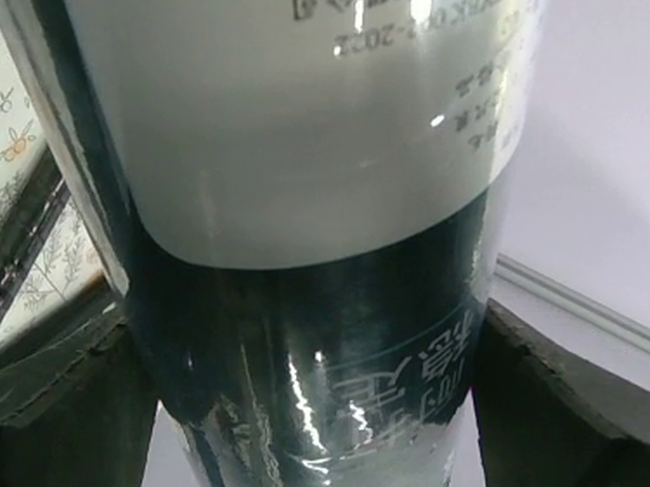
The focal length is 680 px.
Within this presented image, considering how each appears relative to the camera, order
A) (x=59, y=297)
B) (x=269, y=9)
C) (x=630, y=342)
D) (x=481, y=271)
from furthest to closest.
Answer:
1. (x=630, y=342)
2. (x=59, y=297)
3. (x=481, y=271)
4. (x=269, y=9)

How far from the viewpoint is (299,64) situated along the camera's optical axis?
0.209ft

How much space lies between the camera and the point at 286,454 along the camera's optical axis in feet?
0.37

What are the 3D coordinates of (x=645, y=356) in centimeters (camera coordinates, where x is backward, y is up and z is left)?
(-104.1, -17.2, -49.2)

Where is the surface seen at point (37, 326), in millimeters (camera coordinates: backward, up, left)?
(-501, -61, 213)

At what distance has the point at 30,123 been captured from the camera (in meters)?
0.39

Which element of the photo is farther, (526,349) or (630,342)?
(630,342)

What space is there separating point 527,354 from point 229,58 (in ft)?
0.23

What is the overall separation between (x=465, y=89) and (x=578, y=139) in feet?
2.65

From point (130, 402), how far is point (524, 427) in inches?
2.56

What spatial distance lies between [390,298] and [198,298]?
25 millimetres

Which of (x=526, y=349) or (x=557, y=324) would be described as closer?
(x=526, y=349)

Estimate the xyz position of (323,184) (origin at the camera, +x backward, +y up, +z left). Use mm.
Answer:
(-74, 7, 0)

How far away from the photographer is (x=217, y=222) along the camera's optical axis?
0.253 feet

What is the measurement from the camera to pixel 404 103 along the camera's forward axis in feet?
0.23

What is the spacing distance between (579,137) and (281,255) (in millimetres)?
809

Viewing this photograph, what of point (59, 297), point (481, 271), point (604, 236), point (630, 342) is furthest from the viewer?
point (630, 342)

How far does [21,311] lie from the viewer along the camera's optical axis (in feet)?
1.55

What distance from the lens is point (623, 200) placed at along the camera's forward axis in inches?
33.65

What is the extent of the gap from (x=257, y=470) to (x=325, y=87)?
7.6 cm

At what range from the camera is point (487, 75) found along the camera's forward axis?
75 mm

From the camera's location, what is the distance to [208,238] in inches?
3.11

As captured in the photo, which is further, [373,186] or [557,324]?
[557,324]
